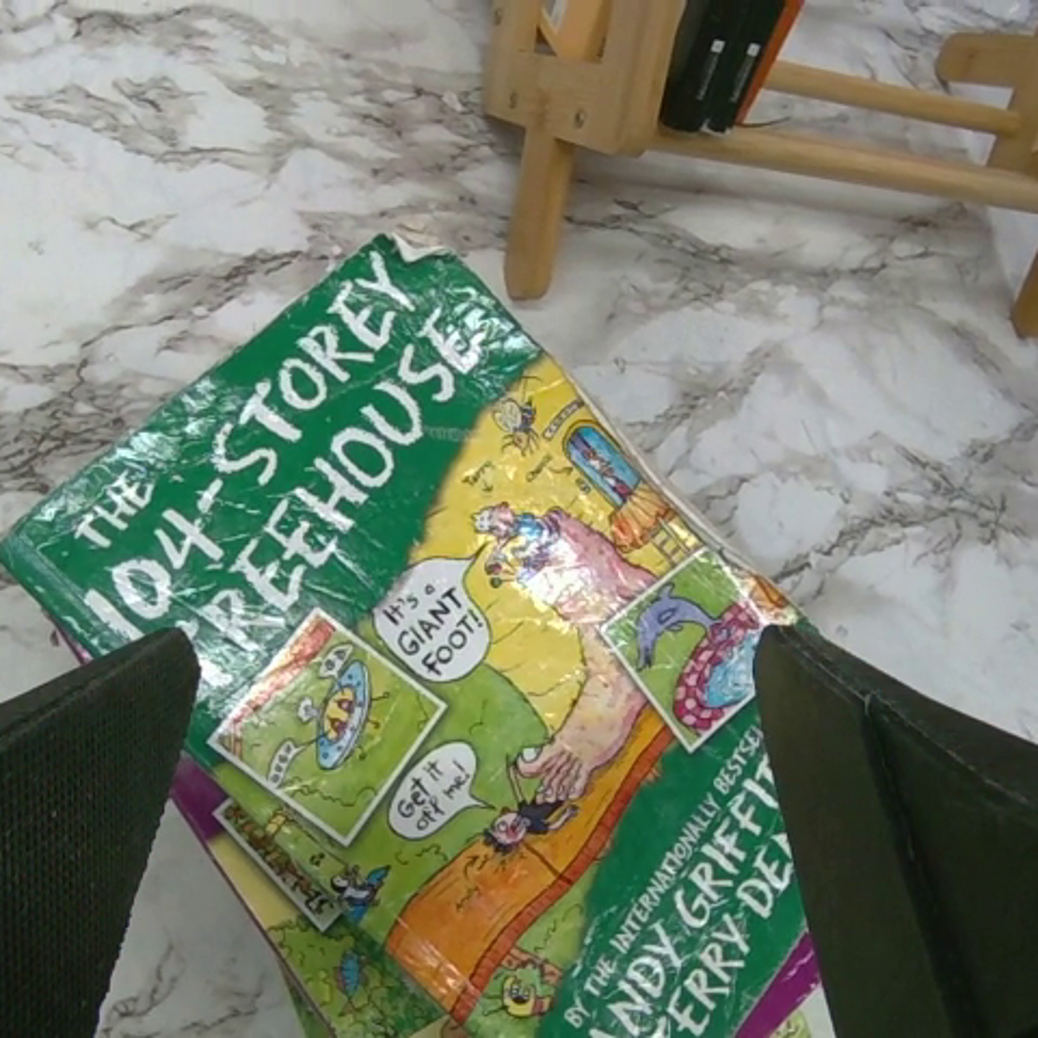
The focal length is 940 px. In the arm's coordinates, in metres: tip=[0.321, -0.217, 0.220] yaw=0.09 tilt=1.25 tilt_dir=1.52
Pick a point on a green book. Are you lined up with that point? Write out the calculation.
Green book: at (468, 615)
Where the gripper would land if it went straight down: (359, 713)
Offset right in the picture ≈ 0.024 m
Offset up in the picture ≈ 0.024 m
Picture right, in the arm's axes = (cos(yaw), sin(yaw)) = (cos(0.09), sin(0.09)) = (0.996, 0.090)
Picture up, in the arm's axes = (-sin(yaw), cos(yaw)) = (-0.090, 0.996)
Move = offset right * picture right + offset up * picture up = 0.024 * (0.996, 0.090) + 0.024 * (-0.090, 0.996) = (0.022, 0.026) m
Target = tip + move = (0.321, -0.217) + (0.022, 0.026) = (0.343, -0.191) m
Distance to move = sqrt(0.022^2 + 0.026^2) = 0.034 m
Lined up (within 0.02 m)? 0.034 >= 0.02, so no
